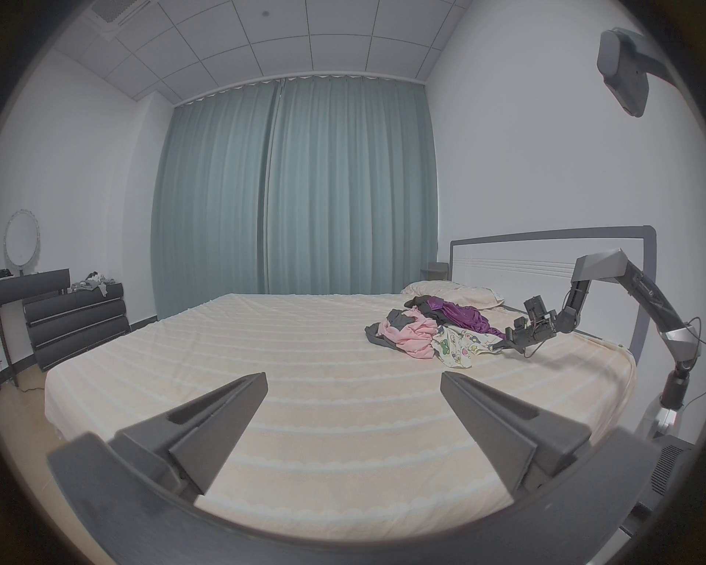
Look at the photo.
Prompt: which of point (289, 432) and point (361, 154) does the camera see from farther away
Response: point (361, 154)

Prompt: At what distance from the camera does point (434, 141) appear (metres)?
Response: 1.70

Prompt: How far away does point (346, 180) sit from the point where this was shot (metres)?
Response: 1.70

